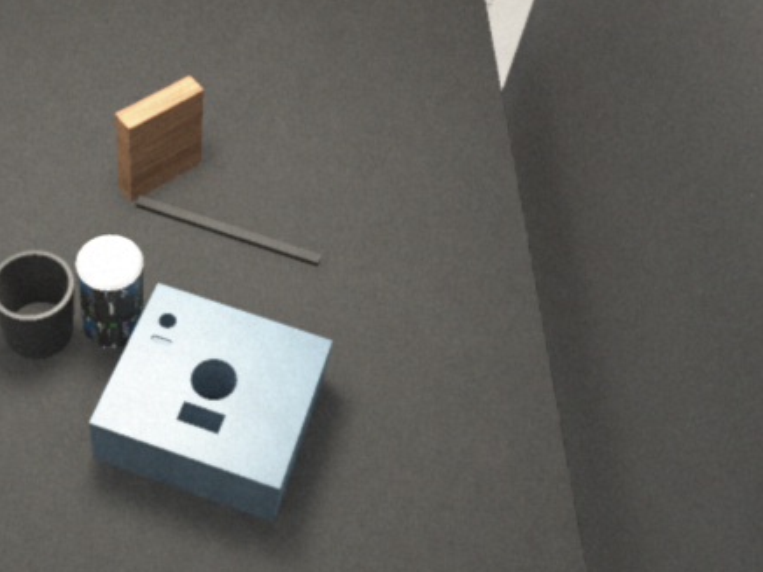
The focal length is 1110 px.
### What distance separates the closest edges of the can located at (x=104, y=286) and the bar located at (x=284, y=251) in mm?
121

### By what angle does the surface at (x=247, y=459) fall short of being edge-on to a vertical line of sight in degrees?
90

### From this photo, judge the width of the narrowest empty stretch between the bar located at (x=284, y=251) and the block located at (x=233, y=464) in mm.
134

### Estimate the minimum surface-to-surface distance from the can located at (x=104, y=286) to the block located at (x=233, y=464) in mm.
11

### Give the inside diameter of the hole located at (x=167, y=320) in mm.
19

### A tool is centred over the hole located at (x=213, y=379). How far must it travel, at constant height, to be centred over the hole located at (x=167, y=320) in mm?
81

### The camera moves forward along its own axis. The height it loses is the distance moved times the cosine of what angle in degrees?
34

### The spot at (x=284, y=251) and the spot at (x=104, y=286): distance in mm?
255

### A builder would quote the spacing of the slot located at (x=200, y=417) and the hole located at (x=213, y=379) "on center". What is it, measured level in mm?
43

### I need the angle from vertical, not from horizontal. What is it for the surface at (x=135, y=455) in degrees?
0

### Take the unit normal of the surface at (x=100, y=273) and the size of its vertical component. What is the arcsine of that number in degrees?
88

